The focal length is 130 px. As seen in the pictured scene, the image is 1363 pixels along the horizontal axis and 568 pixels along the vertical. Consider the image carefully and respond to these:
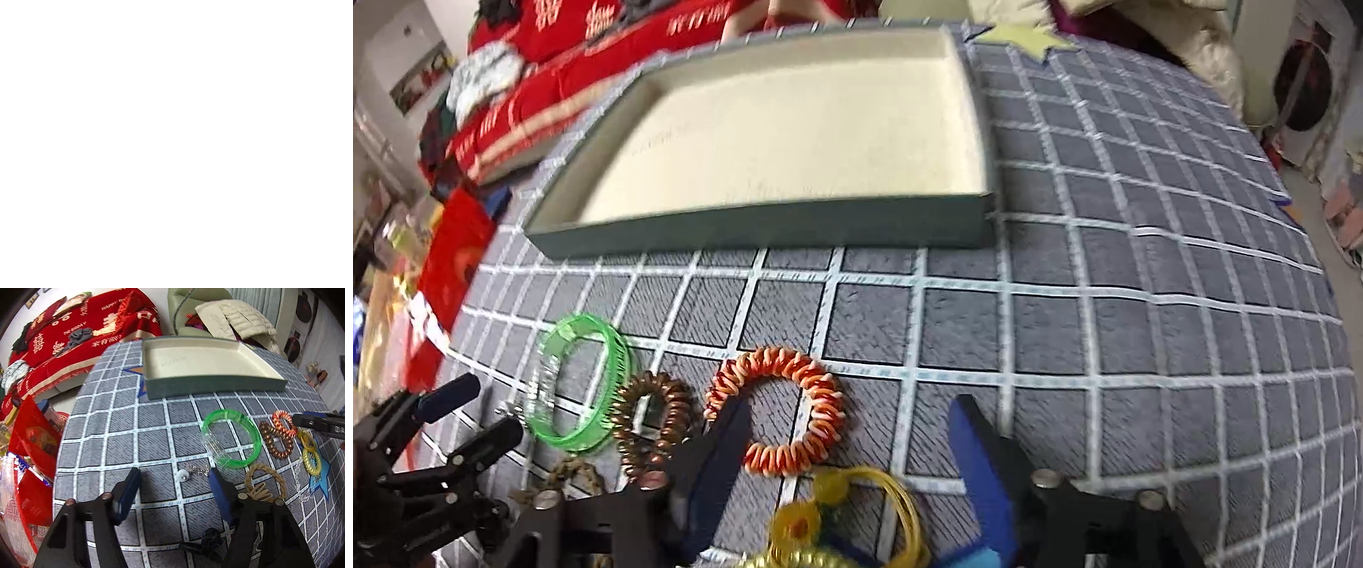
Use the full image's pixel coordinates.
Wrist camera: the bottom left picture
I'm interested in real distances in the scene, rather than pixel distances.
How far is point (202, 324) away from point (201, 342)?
600 millimetres

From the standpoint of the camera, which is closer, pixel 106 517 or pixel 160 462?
pixel 106 517

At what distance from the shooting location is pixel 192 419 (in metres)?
0.165

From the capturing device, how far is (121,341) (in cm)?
64.7

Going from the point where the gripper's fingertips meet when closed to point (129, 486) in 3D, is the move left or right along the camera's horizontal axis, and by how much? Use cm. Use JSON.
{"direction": "left", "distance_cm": 3.2}

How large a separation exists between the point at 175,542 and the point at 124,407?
6.86 inches

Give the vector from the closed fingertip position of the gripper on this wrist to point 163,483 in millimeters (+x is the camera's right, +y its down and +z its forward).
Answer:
(-10, 11, -8)

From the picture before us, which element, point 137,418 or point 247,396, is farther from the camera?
point 247,396

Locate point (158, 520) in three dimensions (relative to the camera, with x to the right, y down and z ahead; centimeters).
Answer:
(-1.4, 7.7, 10.3)

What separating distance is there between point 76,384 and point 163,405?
116.6cm

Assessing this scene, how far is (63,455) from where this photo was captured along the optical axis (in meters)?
0.131

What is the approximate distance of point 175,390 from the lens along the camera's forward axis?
6.95 inches

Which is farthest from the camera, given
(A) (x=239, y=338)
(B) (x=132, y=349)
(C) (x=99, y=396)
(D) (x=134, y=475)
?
(A) (x=239, y=338)

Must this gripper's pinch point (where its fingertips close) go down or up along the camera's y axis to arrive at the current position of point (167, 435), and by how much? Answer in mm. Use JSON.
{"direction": "up", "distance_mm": 34}

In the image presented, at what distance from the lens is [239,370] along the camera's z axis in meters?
0.242

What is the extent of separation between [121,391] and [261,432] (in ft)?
0.706

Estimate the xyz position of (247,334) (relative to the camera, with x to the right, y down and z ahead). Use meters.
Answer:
(0.377, -0.521, 0.462)

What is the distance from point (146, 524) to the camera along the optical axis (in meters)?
0.100

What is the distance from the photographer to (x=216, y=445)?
135mm

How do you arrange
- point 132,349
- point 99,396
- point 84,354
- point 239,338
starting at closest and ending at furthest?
1. point 99,396
2. point 132,349
3. point 239,338
4. point 84,354

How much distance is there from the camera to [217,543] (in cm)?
7.6

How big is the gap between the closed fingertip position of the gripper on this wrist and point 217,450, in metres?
0.049

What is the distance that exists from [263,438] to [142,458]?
148 mm

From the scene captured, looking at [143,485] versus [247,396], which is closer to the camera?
[143,485]

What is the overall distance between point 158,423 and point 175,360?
0.551ft

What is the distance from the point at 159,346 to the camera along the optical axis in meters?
0.288

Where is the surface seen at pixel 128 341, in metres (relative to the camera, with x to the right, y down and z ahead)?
(-0.295, -0.612, 0.666)
